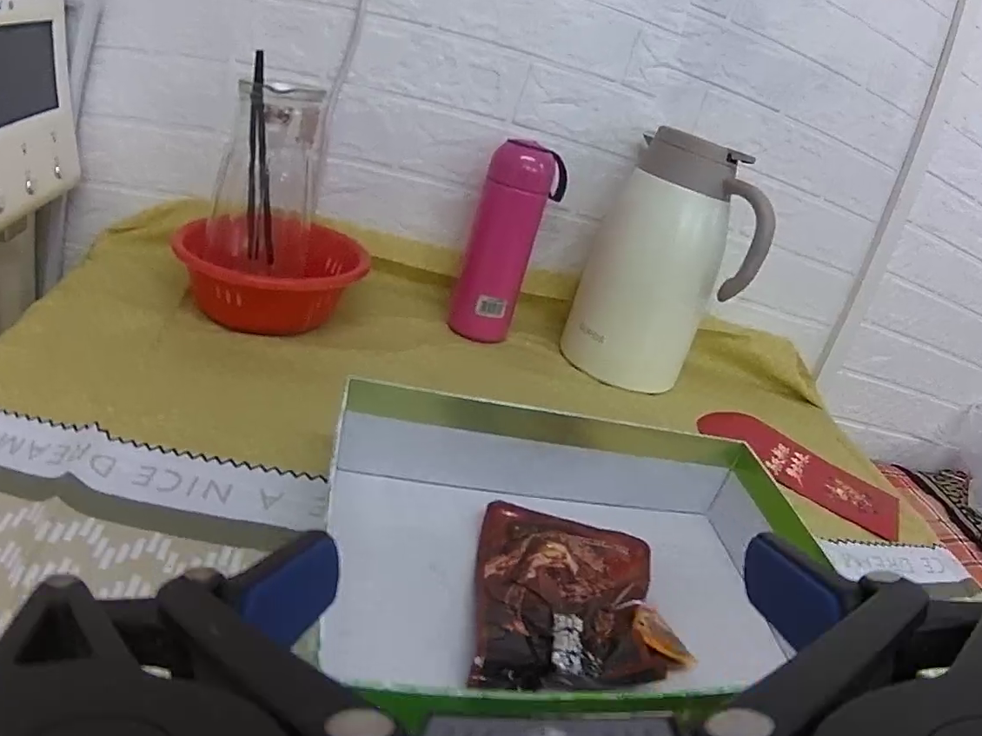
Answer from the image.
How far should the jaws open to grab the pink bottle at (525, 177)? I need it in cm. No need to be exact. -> 6cm
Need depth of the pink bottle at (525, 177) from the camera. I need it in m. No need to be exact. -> 0.58m
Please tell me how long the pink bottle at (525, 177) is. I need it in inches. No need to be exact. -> 8in
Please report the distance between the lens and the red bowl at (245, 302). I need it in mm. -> 481mm
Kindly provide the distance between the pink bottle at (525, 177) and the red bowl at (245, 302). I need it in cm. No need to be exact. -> 27cm
